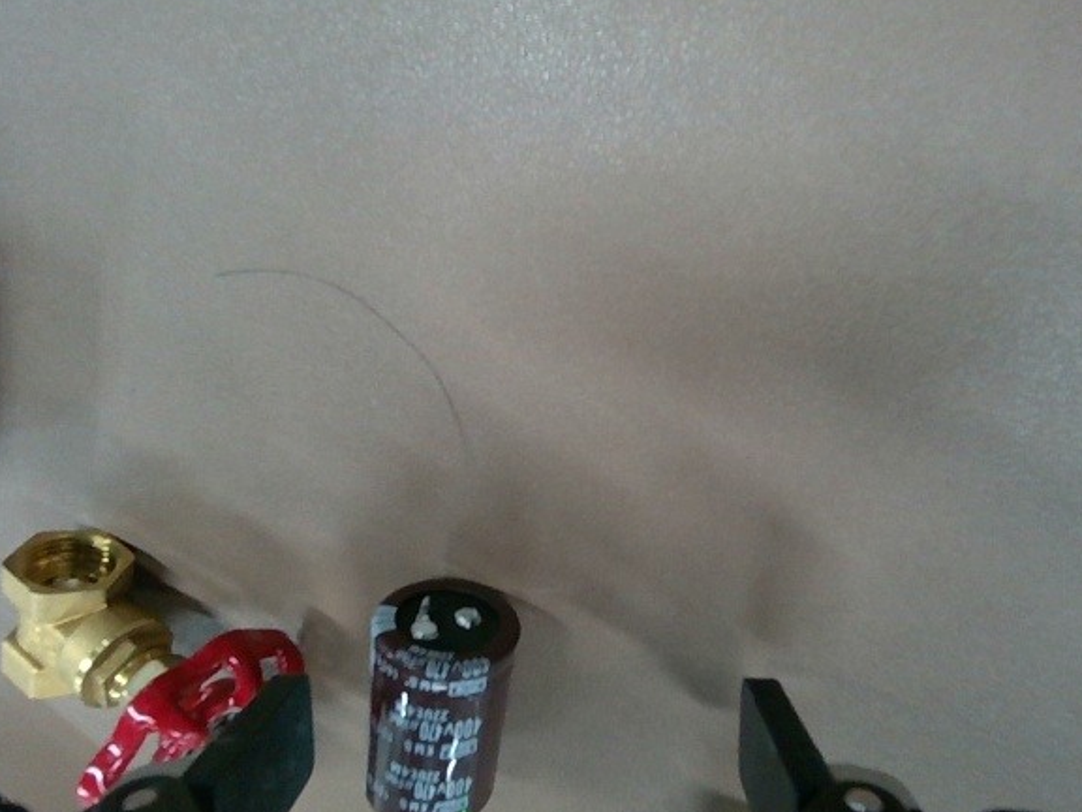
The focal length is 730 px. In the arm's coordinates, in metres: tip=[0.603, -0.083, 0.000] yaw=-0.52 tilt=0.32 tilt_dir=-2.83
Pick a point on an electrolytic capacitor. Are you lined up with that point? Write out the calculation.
Electrolytic capacitor: at (442, 728)
Where the gripper would land: (533, 699)
Error right in the picture ≈ -0.010 m
Error up in the picture ≈ 0.014 m (measured in the arm's xy plane; from this camera angle, the point appears below the landing spot)
Picture right, in the arm's axes = (cos(yaw), sin(yaw)) = (cos(-0.52), sin(-0.52)) = (0.868, -0.497)
Picture up, in the arm's axes = (-sin(yaw), cos(yaw)) = (0.497, 0.868)
Move = error right · picture right + error up · picture up = -0.010 · (0.868, -0.497) + 0.014 · (0.497, 0.868) = (-0.002, 0.017) m
Target = tip + move = (0.603, -0.083) + (-0.002, 0.017) = (0.601, -0.066) m
Length of the move = √((-0.002)² + 0.017²) = 0.017 m
Lined up (within 0.02 m)? 0.017 < 0.02, so yes
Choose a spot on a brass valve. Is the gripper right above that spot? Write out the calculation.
Brass valve: at (126, 670)
Where the gripper would land: (533, 699)
Error right in the picture ≈ -0.091 m
Error up in the picture ≈ 0.011 m
Picture right, in the arm's axes = (cos(yaw), sin(yaw)) = (cos(-0.52), sin(-0.52)) = (0.868, -0.497)
Picture up, in the arm's axes = (-sin(yaw), cos(yaw)) = (0.497, 0.868)
Move = error right · picture right + error up · picture up = -0.091 · (0.868, -0.497) + 0.011 · (0.497, 0.868) = (-0.074, 0.055) m
Target = tip + move = (0.603, -0.083) + (-0.074, 0.055) = (0.529, -0.028) m
Length of the move = √((-0.074)² + 0.055²) = 0.092 m
Lined up (within 0.02 m)? 0.092 ≥ 0.02, so no
